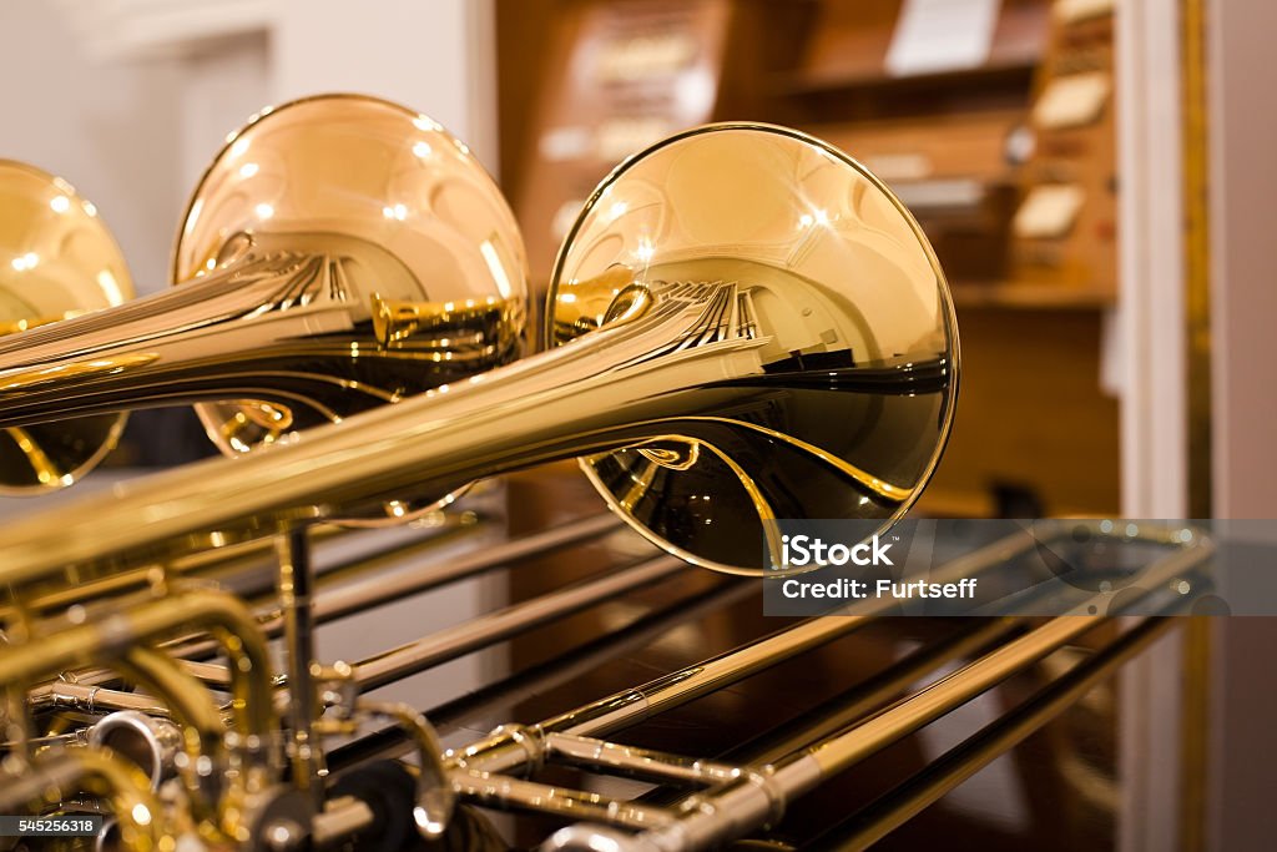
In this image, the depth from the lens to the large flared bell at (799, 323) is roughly 88.6 centimetres.
